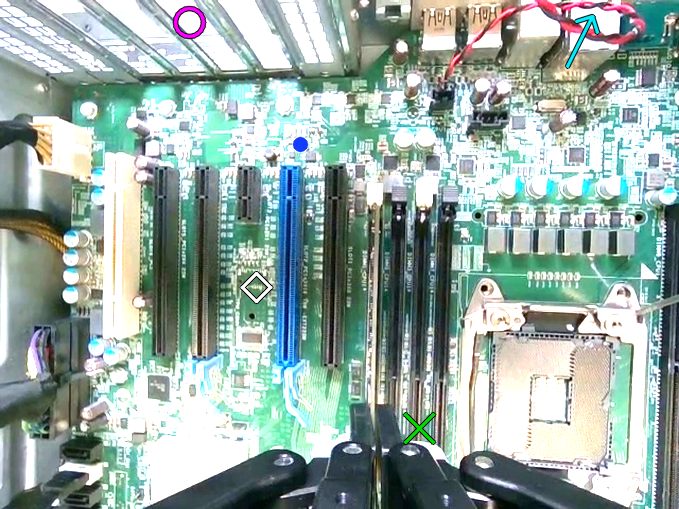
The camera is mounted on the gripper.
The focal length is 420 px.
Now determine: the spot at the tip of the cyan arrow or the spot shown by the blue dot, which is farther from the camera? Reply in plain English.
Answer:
Comparing the spot at the tip of the cyan arrow with the spot shown by the blue dot, the object at greater depth is the spot shown by the blue dot.
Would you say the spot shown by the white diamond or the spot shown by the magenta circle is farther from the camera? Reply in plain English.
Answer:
Looking at the spot shown by the white diamond and the spot shown by the magenta circle, the one further back is the spot shown by the white diamond.
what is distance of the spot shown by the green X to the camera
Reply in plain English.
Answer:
The spot shown by the green X lies at roughly 7.4 in from the camera.
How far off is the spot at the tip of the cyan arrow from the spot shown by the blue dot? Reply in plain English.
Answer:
The Euclidean distance from the spot shown by the blue dot to the spot at the tip of the cyan arrow measures 4.9 in.
